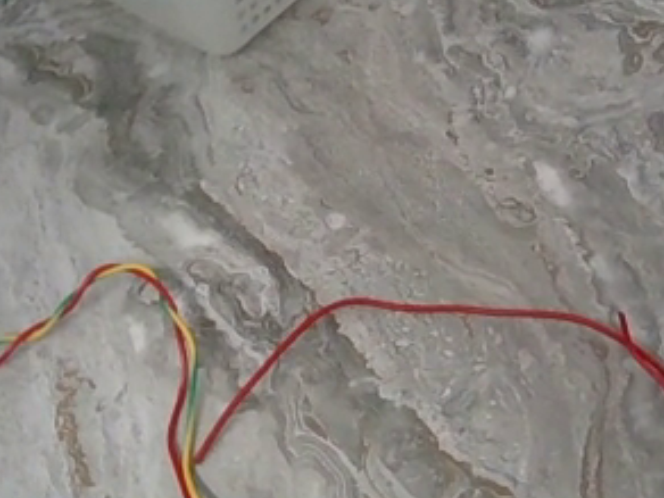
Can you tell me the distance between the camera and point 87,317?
46.2cm

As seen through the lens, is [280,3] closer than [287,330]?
No

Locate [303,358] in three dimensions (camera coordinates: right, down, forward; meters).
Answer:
(-0.013, 0.051, 0.425)

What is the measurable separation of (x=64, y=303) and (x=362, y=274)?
0.151 metres

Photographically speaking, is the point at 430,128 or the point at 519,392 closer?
the point at 519,392

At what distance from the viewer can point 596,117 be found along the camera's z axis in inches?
18.76

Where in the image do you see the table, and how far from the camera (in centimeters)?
(615, 114), 47.5 centimeters

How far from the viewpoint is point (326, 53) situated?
54.5 cm

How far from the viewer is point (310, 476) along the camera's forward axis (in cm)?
39.0

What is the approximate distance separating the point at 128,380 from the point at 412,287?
0.471 feet

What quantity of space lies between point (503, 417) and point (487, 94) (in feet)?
0.651

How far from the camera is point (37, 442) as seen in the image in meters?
0.425

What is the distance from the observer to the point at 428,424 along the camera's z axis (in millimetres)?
394

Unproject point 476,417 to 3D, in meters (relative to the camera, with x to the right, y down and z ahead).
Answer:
(0.064, 0.074, 0.391)

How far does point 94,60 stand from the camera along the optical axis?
58.2cm

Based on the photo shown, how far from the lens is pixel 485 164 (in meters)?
0.472

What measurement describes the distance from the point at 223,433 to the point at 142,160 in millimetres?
185

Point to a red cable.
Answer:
(455,310)

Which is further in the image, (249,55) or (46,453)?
(249,55)
